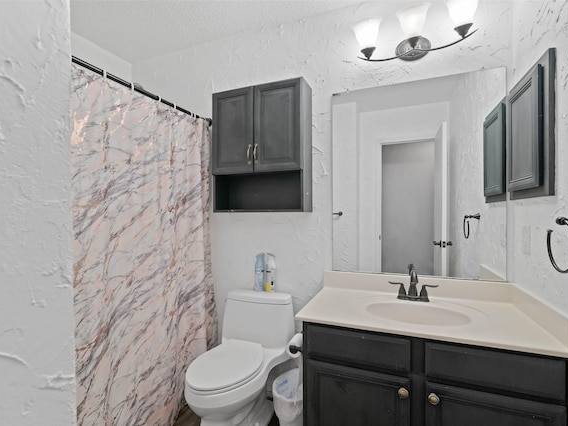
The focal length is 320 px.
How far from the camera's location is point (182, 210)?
6.43ft

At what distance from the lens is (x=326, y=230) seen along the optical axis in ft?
6.43

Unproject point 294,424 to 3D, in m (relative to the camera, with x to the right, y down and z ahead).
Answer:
(0.05, 1.10, 1.66)

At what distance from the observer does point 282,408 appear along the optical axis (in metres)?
1.65

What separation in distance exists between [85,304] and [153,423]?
2.78ft

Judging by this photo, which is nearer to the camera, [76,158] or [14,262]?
[14,262]

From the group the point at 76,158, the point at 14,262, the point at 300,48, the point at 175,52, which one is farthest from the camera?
the point at 175,52

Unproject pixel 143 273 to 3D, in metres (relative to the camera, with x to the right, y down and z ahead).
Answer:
(-0.74, 0.32, 1.66)

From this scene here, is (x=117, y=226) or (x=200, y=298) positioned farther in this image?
(x=200, y=298)

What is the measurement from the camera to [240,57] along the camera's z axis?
2.18 meters

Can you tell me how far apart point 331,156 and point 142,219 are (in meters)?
1.12

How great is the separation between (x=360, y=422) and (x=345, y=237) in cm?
93

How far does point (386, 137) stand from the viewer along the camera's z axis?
5.96 feet

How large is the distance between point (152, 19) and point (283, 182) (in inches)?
51.6

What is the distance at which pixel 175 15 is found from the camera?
6.43 ft

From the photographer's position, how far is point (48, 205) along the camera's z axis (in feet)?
1.25

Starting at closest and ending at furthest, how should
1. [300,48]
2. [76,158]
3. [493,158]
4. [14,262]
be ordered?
[14,262], [76,158], [493,158], [300,48]

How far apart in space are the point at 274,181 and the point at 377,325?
112 centimetres

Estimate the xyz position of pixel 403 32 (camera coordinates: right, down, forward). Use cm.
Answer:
(65, -98, 176)

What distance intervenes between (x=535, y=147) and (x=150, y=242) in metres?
1.80

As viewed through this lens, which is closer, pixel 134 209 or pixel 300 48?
pixel 134 209

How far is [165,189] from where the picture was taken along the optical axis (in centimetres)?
181

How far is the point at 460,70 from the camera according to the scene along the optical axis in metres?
1.71
